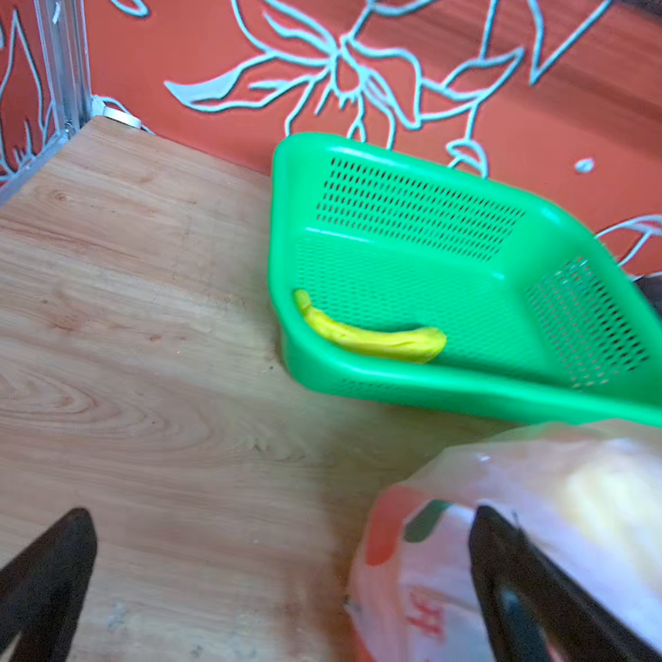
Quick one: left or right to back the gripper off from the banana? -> Left
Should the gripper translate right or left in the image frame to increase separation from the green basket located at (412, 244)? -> Left
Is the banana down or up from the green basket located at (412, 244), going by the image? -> Down
